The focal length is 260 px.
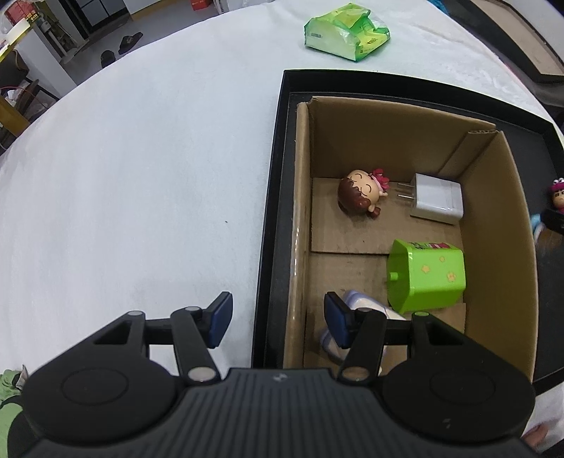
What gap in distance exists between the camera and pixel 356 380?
5.7cm

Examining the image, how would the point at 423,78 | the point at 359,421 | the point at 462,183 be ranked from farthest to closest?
the point at 423,78, the point at 462,183, the point at 359,421

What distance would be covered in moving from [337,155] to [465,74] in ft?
1.117

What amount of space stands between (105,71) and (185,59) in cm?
25.2

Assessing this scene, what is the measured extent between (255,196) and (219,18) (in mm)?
477

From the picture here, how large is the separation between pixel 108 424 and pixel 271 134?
0.923ft

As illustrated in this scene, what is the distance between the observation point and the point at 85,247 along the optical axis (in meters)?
0.257

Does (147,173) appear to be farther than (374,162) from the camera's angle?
Yes

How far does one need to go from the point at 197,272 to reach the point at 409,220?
195 millimetres

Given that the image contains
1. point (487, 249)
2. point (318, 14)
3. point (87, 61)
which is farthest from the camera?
point (87, 61)

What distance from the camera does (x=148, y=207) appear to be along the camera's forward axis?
26.1 centimetres

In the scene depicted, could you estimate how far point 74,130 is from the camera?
354 mm

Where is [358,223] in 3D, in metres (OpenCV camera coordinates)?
(0.068, -0.010, 0.216)

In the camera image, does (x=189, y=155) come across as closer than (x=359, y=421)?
No

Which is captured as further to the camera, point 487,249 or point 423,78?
point 423,78

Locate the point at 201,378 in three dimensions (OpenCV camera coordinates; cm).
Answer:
(-2.0, 3.7, 5.8)

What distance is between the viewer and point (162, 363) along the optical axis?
7.99 inches

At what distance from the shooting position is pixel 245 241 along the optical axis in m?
0.232

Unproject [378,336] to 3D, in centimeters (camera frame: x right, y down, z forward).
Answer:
(3.3, 3.4, 7.9)

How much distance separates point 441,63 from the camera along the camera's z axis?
300 millimetres

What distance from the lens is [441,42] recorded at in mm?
320

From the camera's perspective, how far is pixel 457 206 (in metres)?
0.189

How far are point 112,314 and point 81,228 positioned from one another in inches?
5.10
